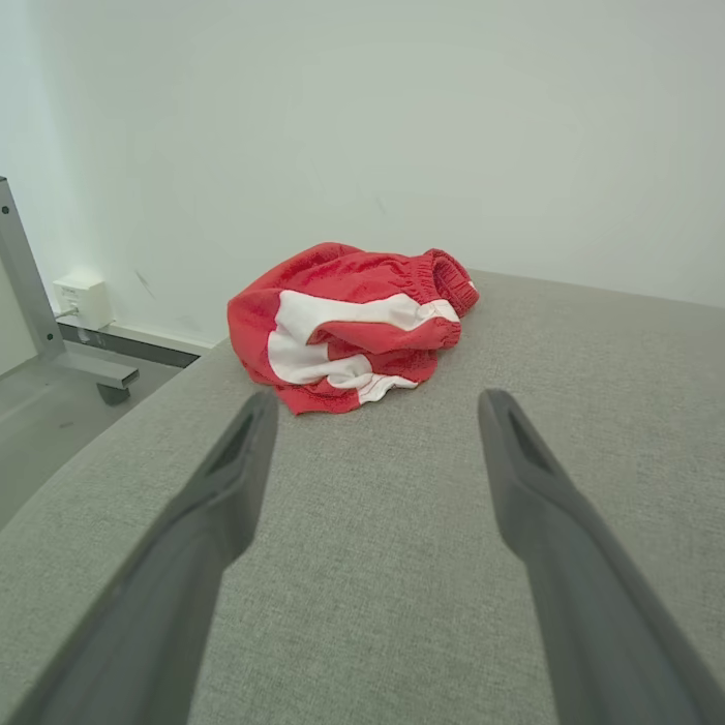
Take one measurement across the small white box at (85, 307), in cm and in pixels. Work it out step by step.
Physical size ~ 10.8 cm
Edges: (76, 274), (91, 329)
Size in the image = sqrt((91 - 76)**2 + (329 - 274)**2) = 57 px
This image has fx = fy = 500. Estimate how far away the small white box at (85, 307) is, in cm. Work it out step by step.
Distance = focal length * physical size / size in the image = 500 * 10.8 / 57 = 94.7 cm
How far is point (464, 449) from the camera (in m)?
0.285
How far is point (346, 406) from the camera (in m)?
0.317
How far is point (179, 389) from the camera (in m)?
0.361
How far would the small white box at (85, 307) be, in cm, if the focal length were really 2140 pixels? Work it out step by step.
Distance = focal length * physical size / size in the image = 2140 * 10.8 / 57 = 405.5 cm
